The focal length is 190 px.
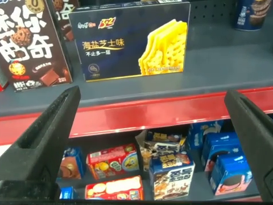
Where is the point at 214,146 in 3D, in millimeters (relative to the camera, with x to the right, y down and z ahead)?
(218, 121, 520)

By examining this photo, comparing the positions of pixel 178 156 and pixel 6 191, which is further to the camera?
pixel 178 156

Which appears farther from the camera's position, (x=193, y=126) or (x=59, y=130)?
(x=193, y=126)

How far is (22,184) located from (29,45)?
24.1 cm

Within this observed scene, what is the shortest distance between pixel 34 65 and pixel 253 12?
0.459m

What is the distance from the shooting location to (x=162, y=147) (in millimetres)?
507

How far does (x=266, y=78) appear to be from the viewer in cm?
28.4

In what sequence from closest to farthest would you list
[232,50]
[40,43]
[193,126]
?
1. [40,43]
2. [232,50]
3. [193,126]

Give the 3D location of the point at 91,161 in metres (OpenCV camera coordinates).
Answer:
(-0.131, 0.170, 0.542)

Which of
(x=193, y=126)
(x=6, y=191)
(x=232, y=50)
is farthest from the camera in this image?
(x=193, y=126)

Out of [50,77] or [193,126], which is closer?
[50,77]

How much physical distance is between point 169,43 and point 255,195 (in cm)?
52.4

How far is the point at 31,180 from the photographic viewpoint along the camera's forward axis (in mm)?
68

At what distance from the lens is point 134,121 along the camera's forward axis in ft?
0.871

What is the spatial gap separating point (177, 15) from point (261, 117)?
0.675 feet

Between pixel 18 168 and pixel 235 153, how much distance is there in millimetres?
537

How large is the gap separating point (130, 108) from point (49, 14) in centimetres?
15.8

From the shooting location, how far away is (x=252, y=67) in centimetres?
31.6

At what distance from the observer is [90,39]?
0.261 metres

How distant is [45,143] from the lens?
8.0 cm

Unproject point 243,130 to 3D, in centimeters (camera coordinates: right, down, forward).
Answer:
(5.9, 1.5, 10.2)

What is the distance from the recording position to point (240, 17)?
17.25 inches

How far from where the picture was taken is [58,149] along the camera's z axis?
0.093 m
